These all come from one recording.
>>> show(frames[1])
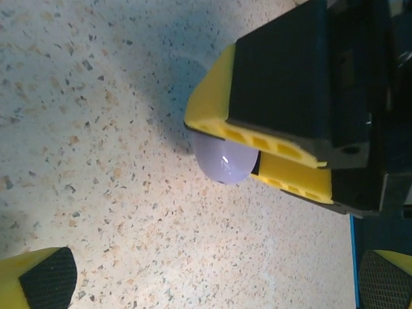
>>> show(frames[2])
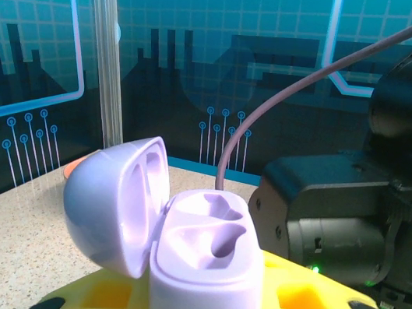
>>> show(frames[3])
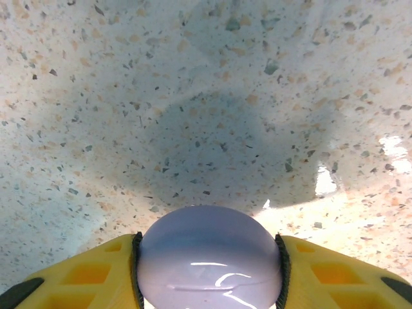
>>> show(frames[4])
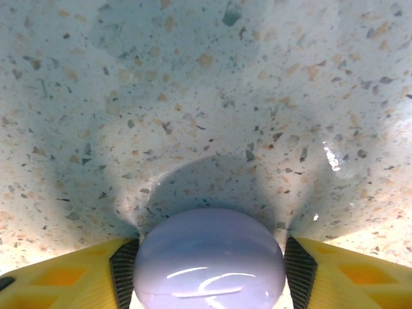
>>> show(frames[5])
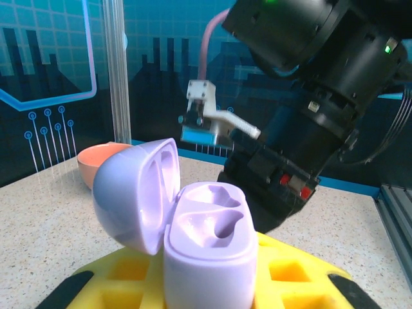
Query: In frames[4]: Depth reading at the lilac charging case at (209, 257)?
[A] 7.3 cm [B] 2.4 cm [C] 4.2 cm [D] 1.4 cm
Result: A
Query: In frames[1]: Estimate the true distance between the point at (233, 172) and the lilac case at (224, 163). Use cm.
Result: 0.8 cm
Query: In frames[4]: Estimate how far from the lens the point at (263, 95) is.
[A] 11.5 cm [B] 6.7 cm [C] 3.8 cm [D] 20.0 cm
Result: B
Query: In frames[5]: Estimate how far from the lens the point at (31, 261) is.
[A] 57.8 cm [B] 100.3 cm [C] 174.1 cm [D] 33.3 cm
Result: D
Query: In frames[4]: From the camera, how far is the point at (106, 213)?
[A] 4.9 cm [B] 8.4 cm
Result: B
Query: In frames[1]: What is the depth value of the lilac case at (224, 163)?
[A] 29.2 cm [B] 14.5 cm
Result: B
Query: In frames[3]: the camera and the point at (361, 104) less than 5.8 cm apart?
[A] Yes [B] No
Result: B
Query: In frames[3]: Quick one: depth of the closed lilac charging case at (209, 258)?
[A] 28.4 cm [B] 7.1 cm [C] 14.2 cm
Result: B
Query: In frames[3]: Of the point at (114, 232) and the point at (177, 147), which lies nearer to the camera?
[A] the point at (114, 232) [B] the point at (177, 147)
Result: B
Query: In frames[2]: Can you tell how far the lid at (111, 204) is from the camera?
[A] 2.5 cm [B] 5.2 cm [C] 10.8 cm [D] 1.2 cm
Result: B
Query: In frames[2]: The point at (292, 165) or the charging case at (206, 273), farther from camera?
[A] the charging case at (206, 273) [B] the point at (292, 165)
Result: B
